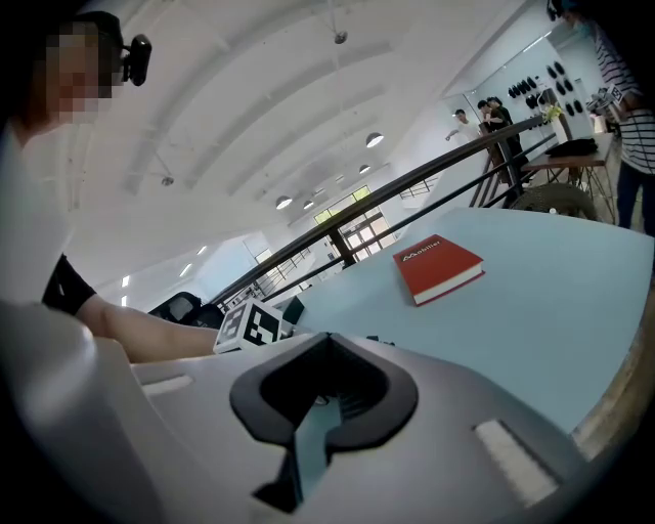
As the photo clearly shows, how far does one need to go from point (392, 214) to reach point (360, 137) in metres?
3.94

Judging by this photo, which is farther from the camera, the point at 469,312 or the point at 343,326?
the point at 343,326

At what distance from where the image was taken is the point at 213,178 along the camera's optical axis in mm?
3156

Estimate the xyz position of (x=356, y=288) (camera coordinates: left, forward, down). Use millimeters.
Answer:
(-96, 558, 112)

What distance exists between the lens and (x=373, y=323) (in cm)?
34.5

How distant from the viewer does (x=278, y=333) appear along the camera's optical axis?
209mm

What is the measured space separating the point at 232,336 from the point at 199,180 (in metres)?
4.59

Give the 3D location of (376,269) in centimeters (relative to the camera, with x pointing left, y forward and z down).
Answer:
(-18.3, 60.4, 4.8)

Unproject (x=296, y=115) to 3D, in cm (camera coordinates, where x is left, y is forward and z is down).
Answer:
(82.7, 289.8, -344.9)

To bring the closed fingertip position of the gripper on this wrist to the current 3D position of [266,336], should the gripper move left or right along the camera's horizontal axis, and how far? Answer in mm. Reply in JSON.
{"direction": "left", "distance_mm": 78}

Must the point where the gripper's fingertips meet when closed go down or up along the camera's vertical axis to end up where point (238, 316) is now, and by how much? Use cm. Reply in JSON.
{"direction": "down", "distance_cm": 2.5}

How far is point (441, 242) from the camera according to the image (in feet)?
1.33

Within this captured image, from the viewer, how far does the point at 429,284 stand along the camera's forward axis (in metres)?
0.30

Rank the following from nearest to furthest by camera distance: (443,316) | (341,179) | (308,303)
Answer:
(443,316) < (308,303) < (341,179)

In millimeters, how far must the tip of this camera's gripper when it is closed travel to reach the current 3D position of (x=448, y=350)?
225

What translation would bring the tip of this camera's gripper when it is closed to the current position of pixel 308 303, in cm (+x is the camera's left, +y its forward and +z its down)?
(9.2, 56.9, 15.3)

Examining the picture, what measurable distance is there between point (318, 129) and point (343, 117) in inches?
33.35

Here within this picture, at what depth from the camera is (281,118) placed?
2.78 metres

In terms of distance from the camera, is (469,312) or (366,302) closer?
(469,312)

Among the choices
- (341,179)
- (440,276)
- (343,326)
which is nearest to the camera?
(440,276)

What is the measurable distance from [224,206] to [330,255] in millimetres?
5106

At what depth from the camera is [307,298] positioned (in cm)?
73.6

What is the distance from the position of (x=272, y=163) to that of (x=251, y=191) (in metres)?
1.29

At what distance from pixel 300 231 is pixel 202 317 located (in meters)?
7.02

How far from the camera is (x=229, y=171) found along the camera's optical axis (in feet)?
10.98

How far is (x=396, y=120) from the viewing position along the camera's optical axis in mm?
3783

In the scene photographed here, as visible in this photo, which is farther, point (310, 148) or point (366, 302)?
point (310, 148)
